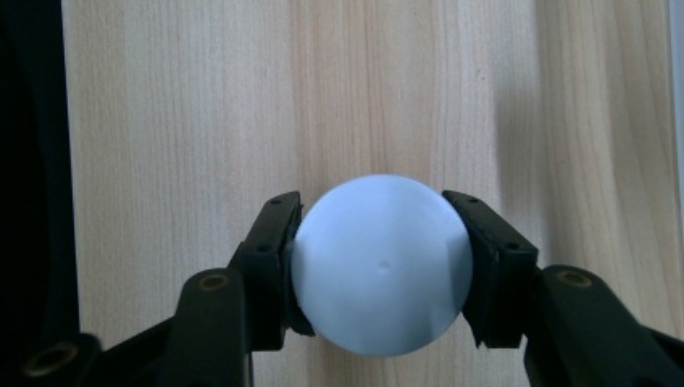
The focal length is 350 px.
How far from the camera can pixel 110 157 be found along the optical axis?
12.9cm

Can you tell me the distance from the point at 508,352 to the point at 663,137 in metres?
0.10

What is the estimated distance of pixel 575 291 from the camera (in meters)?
0.06

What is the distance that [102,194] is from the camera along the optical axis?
5.09 inches

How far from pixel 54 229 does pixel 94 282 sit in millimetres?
25

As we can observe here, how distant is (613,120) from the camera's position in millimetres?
133

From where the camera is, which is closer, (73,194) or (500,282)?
(500,282)

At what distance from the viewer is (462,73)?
13.2 cm

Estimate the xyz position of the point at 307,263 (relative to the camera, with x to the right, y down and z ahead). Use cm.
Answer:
(-0.8, 1.6, 7.8)

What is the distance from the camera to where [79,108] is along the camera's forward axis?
5.09 inches

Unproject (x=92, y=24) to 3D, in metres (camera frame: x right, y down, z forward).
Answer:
(-0.092, -0.063, 0.129)

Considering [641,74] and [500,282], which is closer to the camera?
[500,282]

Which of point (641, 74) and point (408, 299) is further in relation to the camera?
point (641, 74)

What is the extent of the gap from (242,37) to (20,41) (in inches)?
3.25

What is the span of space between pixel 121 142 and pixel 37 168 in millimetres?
33

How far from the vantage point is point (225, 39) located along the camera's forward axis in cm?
13.0

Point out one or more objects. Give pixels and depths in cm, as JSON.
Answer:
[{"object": "pale ball", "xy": [383, 266], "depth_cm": 7.7}]

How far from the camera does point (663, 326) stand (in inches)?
5.27
